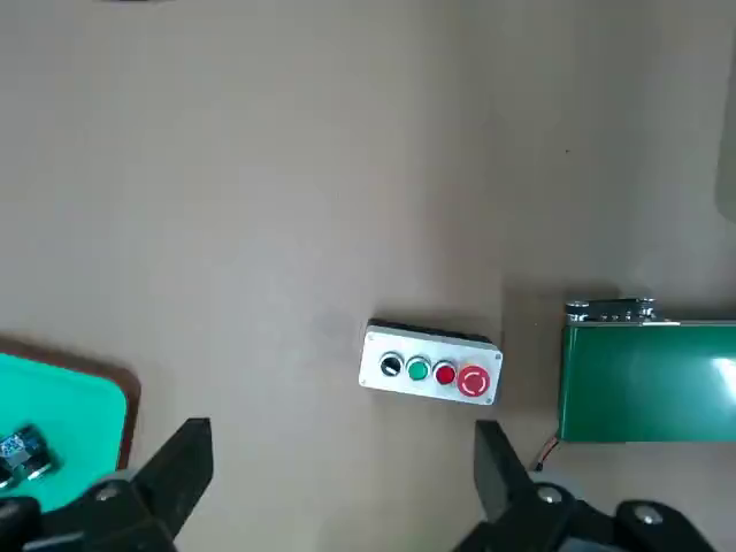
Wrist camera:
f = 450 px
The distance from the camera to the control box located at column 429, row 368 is 540 mm.
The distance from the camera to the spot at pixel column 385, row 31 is 550 mm.
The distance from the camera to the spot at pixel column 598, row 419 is 558 mm.
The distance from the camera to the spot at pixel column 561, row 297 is 599 mm.
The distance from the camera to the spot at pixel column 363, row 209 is 585 mm.
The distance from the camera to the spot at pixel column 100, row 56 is 559 mm.
